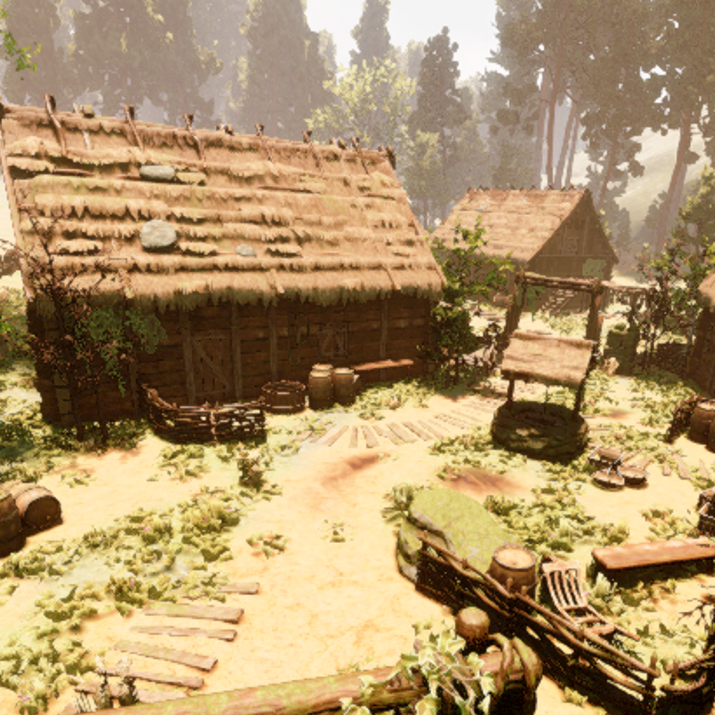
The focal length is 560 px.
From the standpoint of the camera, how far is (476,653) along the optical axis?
8.99 ft

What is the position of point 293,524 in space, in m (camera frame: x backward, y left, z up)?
(-10.90, 1.21, -3.32)

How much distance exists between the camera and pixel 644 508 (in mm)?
11262

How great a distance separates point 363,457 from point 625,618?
7.42m

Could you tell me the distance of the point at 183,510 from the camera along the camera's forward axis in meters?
11.2

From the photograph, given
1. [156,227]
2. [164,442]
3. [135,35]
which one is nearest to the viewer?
[164,442]

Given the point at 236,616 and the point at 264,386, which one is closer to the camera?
the point at 236,616

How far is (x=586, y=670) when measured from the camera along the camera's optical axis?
6.33 m

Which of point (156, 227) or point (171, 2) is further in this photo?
point (171, 2)

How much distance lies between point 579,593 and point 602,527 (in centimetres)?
265

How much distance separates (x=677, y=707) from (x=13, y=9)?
9775cm

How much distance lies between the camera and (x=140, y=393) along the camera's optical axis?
16202 mm

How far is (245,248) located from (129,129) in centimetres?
485

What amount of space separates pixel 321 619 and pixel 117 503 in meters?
5.57

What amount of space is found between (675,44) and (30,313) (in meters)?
58.8

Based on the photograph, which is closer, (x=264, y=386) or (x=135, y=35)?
(x=264, y=386)

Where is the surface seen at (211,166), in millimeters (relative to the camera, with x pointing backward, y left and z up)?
(-18846, 4374, 5789)

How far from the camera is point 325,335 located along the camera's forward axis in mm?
18927

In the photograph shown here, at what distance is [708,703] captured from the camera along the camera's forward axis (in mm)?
6219

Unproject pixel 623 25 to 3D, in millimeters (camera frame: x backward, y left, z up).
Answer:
(-56868, -26769, 32754)

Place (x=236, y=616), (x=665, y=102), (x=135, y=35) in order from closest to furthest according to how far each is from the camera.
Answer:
(x=236, y=616) < (x=665, y=102) < (x=135, y=35)

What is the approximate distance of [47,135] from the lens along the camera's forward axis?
1735 cm

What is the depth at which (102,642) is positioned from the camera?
7.85 meters
